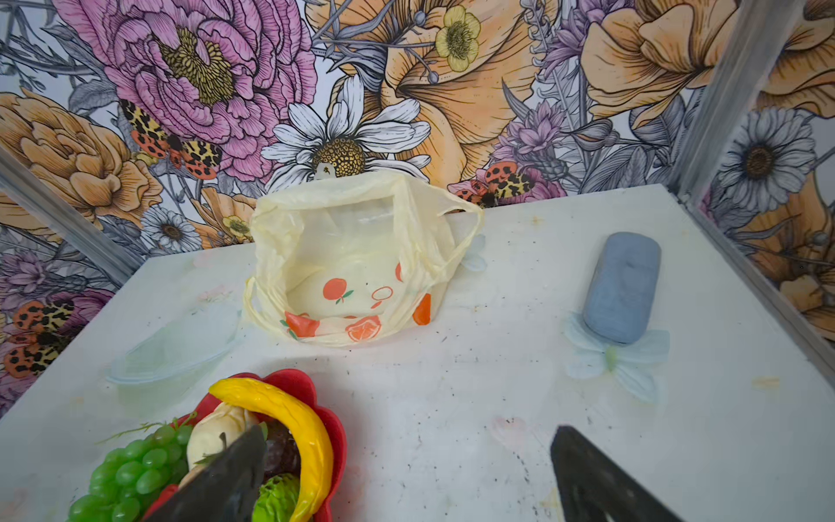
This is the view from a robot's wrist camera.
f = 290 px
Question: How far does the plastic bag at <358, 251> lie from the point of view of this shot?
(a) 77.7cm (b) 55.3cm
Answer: b

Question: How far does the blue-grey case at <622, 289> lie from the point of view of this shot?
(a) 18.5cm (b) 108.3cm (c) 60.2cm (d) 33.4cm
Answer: d

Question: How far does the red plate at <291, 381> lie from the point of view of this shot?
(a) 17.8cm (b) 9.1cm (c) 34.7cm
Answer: c

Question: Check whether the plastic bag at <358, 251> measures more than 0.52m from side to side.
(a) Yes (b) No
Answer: b

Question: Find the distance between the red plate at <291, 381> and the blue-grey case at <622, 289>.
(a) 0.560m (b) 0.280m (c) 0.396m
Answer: c

